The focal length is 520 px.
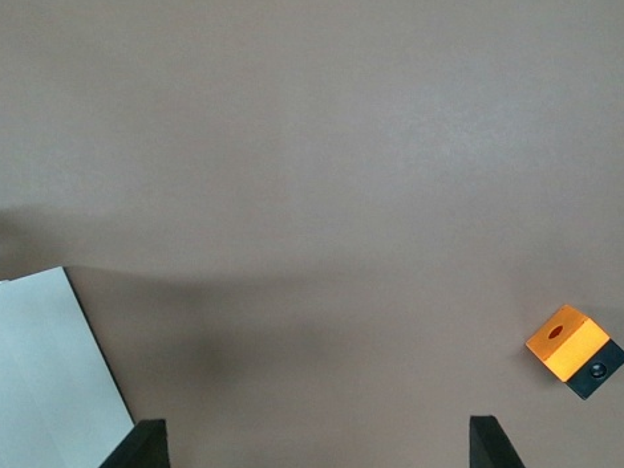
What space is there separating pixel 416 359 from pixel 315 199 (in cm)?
24.0

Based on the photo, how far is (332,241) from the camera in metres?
0.643

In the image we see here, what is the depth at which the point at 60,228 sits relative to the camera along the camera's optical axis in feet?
2.251

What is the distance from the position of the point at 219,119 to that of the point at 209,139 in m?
0.028

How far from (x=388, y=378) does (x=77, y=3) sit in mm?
607

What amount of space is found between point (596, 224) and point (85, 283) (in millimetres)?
650

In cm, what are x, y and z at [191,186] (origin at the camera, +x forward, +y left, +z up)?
(65.9, 14.9, 6.0)

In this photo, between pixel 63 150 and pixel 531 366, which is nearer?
pixel 531 366

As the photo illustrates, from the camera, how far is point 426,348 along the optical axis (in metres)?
0.640

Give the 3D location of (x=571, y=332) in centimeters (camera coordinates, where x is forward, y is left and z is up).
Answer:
(55.4, -29.2, -11.1)

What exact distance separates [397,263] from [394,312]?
0.063 m

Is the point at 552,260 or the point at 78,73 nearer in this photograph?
the point at 552,260

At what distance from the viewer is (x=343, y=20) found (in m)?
0.615

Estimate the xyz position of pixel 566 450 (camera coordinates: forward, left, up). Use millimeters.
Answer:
(630, -327, -279)

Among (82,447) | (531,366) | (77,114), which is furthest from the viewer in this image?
(77,114)

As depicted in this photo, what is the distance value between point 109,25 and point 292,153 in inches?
10.81

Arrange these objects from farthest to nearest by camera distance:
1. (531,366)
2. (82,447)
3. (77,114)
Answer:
(77,114) → (531,366) → (82,447)

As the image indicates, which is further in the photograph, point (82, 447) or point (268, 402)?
point (268, 402)

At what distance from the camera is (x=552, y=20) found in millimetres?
583

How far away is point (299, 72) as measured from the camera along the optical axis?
628 millimetres

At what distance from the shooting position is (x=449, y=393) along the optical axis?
0.642m

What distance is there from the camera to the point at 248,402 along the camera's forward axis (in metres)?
0.677

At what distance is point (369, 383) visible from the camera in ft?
2.147
